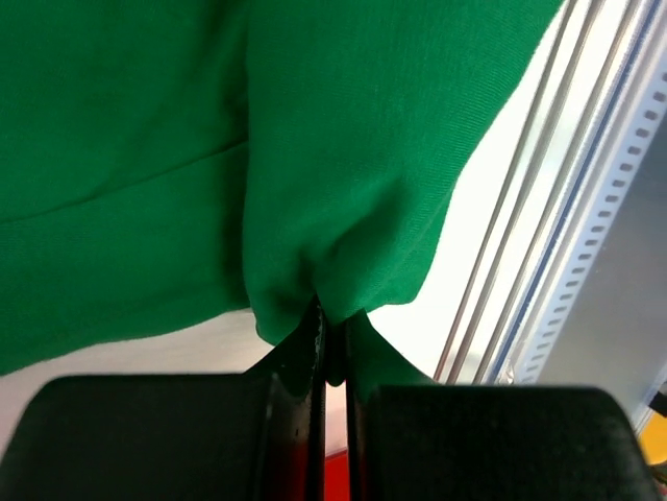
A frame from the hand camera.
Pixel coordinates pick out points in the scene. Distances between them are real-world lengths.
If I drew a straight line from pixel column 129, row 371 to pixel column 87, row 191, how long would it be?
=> Approx. 72 mm.
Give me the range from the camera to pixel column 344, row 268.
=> Approx. 116 mm.
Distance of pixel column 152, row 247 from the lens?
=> Approx. 130 mm.
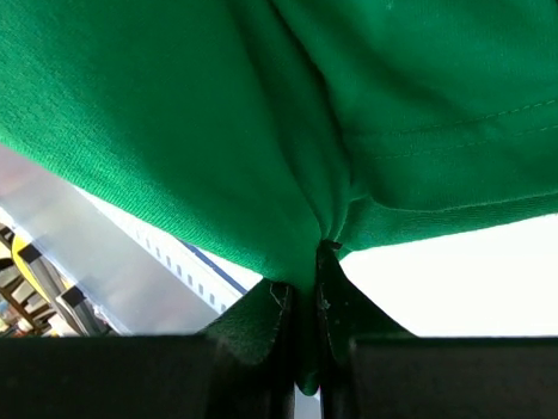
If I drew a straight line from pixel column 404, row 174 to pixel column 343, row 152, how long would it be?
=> Approx. 17 mm.
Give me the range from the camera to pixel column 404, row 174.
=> Approx. 119 mm.
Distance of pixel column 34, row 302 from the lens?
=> Approx. 4339 mm.
